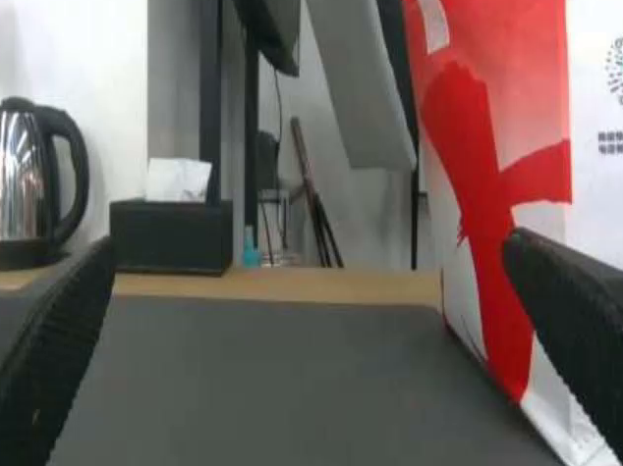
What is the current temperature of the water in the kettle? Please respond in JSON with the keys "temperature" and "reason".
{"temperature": null, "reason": "The temperature of any water in the kettle cannot be determined from a photo."}
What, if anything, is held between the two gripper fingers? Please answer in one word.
Nothing
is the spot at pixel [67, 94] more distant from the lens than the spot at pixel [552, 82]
Yes
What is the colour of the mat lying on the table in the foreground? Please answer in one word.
Grey
